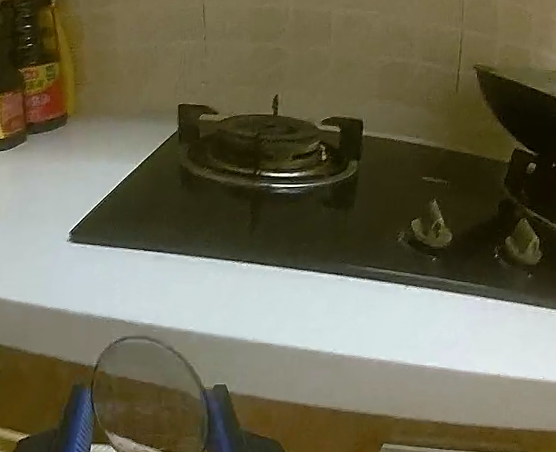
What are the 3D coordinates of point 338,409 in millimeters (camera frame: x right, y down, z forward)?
(47, 126, 304)

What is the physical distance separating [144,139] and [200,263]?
1.180ft

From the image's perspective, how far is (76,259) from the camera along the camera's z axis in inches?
13.39

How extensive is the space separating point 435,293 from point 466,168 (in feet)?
1.20

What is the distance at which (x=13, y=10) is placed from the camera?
0.60 metres

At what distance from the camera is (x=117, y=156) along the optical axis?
569 mm

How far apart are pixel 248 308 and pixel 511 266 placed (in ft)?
0.83

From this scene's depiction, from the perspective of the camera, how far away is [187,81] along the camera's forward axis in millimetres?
795

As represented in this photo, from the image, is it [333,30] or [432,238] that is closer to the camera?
[432,238]

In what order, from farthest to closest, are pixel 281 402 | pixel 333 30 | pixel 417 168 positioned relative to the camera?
pixel 333 30 > pixel 417 168 > pixel 281 402

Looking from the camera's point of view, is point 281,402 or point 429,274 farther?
point 429,274

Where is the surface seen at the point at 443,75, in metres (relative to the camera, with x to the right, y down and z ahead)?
(0.306, -0.267, 0.749)

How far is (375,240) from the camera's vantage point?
15.77 inches

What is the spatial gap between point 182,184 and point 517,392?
0.38 m

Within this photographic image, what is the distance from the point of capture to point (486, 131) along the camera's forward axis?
0.78 meters

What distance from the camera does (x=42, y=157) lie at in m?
0.57

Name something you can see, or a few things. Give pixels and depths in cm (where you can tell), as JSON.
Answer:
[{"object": "black gas hob", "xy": [375, 210], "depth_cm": 46.0}, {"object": "steel spoon", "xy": [149, 403]}]

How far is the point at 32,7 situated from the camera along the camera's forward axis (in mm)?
616
